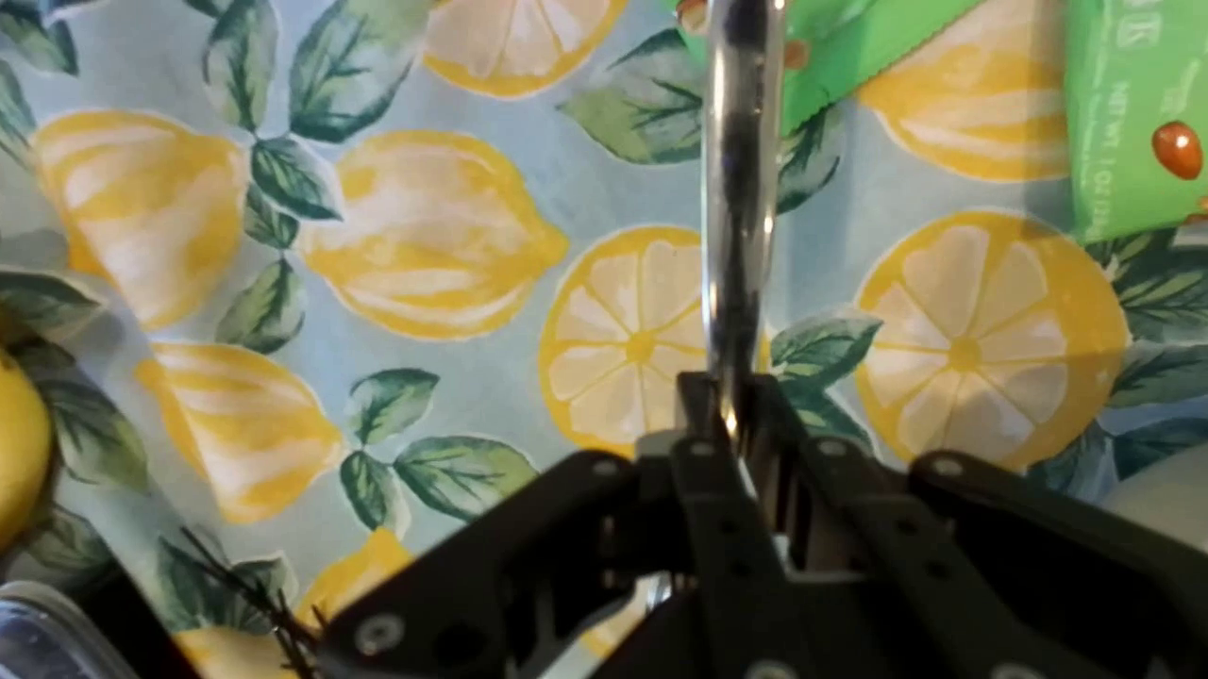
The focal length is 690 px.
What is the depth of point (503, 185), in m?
0.216
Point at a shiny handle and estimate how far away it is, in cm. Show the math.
Position in the image: (728, 338)
Opposite edges: (704, 219), (773, 222)
Size in the image = √((773 − 704)² + (222 − 219)²) = 69 px
Actual size ≈ 1.6 cm
Distance from the camera = focal length × actual size ÷ size in the image = 690 × 1.6 ÷ 69 = 16.0 cm
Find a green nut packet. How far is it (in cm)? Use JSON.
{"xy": [1138, 39], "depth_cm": 16.1}
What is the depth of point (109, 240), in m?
0.219
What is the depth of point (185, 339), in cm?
22.8
